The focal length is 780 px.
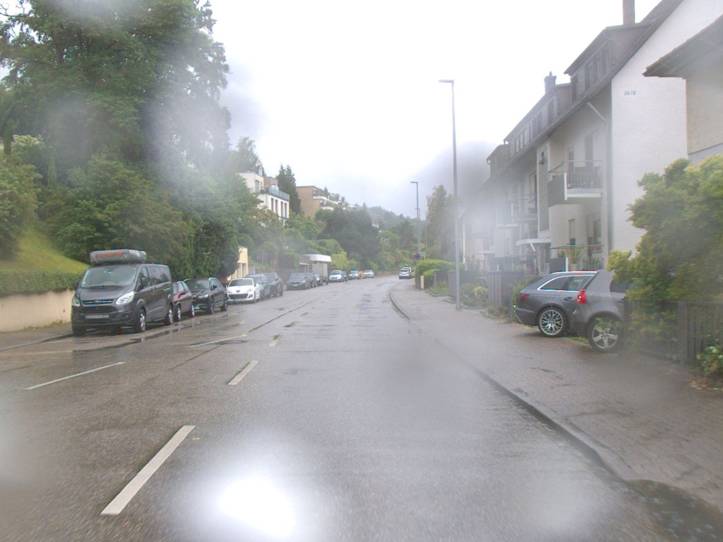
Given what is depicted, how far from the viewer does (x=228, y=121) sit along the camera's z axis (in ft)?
244

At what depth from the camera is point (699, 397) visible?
30.8 feet

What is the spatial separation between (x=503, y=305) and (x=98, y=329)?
1347cm

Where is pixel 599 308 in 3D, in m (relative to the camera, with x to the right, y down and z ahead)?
(4.26, 0.63, 13.94)

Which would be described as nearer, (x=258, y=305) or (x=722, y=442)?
(x=722, y=442)

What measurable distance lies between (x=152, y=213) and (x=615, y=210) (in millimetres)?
19748

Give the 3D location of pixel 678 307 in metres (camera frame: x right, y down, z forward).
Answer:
(4.50, 0.49, 11.06)

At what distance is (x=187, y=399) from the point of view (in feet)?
33.0

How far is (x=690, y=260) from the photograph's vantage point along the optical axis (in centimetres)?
1123

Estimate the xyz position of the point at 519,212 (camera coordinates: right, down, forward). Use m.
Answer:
(8.86, -3.12, 43.55)

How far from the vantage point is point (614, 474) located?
6.32 meters

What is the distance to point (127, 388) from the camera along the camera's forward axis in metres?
11.2

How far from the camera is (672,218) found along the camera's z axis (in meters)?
11.2

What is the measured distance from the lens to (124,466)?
6555 millimetres

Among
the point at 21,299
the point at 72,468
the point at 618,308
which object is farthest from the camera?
the point at 21,299

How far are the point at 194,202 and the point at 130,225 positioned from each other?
7.91 metres

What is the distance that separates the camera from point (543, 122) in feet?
126

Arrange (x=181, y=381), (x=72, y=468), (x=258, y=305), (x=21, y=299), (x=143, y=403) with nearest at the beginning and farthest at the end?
(x=72, y=468), (x=143, y=403), (x=181, y=381), (x=21, y=299), (x=258, y=305)

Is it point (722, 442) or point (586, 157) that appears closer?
point (722, 442)

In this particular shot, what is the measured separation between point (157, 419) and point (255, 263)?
232ft

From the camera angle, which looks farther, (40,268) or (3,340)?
(40,268)

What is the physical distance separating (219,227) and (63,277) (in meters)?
21.2

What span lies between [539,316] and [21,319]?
15.4m
